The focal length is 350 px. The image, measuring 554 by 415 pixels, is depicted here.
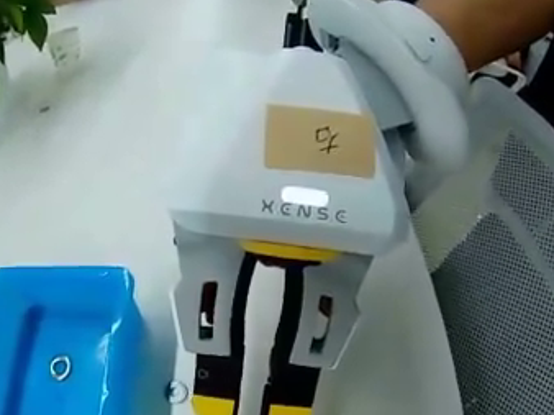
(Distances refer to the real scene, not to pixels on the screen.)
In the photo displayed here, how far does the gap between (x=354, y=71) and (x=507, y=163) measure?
0.271 m

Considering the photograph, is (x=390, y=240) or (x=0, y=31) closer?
(x=390, y=240)

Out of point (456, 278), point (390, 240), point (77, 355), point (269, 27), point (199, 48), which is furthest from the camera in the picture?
point (269, 27)

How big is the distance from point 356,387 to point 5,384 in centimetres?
26.0

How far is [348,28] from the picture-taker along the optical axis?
8.2 cm

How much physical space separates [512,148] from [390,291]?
18.0 centimetres

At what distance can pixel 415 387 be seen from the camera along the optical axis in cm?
21.4

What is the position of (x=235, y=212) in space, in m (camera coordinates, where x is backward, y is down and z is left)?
(-0.078, 0.001, 0.009)

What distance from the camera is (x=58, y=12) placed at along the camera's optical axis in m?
1.091

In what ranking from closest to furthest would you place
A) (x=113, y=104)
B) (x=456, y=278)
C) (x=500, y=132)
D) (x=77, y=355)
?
1. (x=77, y=355)
2. (x=500, y=132)
3. (x=456, y=278)
4. (x=113, y=104)

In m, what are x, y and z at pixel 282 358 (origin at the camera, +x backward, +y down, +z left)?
(-0.147, 0.068, -0.003)

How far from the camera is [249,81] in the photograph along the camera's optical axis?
83 mm

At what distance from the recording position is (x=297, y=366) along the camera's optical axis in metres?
0.146

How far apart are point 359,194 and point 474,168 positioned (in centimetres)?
29.7

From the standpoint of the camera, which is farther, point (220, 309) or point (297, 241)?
point (220, 309)

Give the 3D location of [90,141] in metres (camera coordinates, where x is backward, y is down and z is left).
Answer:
(-0.387, -0.092, 0.229)

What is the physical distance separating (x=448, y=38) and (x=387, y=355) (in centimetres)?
22.2

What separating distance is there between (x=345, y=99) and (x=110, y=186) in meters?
0.312

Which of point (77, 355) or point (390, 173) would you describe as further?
point (77, 355)

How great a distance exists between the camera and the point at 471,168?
313 millimetres

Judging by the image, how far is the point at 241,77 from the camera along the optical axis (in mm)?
83

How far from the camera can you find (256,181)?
7.7 centimetres

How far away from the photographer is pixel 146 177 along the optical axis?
34.2 centimetres
